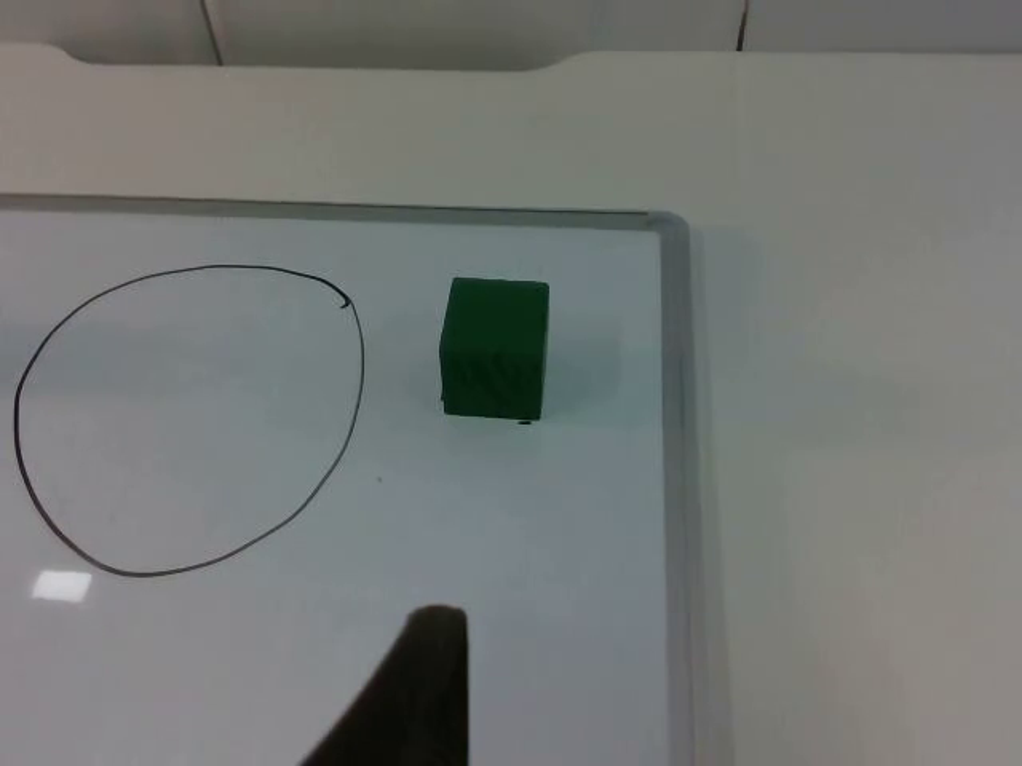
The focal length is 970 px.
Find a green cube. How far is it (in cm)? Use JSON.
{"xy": [495, 319], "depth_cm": 46.1}
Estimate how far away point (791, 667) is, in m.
0.398
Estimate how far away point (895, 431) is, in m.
0.477
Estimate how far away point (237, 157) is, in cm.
64.4
